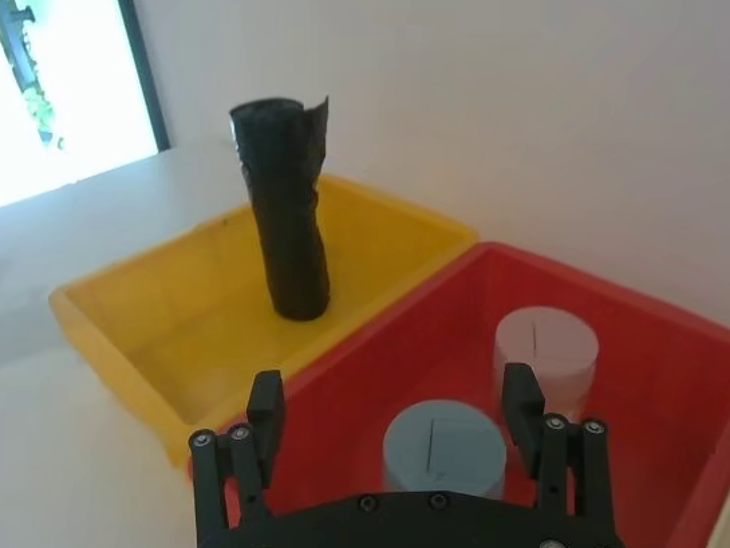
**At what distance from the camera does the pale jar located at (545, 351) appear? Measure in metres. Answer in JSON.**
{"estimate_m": 0.256}

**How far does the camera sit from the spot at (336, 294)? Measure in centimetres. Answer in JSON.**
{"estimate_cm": 43.3}

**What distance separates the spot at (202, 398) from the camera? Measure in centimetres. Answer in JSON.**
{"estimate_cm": 35.1}

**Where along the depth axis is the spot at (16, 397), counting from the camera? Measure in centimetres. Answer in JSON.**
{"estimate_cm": 36.5}

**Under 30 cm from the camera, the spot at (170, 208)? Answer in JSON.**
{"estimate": false}

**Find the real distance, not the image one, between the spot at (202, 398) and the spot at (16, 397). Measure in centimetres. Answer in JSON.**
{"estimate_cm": 13.4}

